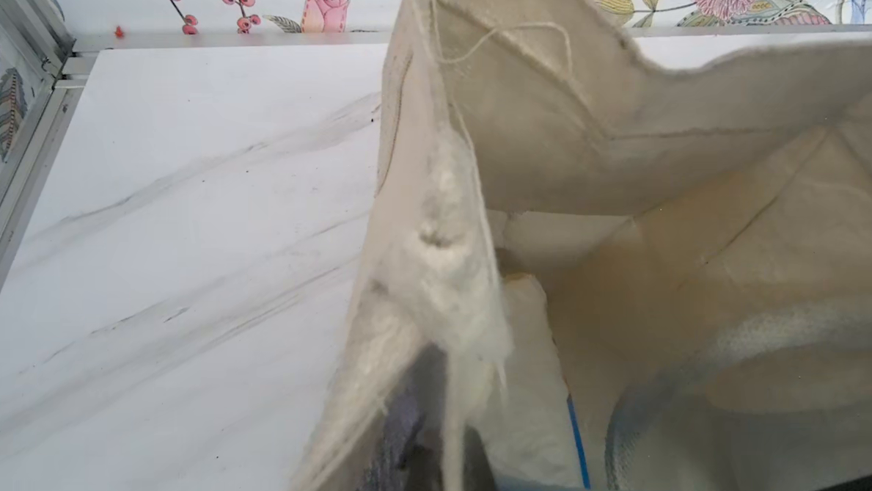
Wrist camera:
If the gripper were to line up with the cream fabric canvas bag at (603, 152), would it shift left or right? Right
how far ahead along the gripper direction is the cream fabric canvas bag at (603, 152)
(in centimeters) ~12.8 centimetres
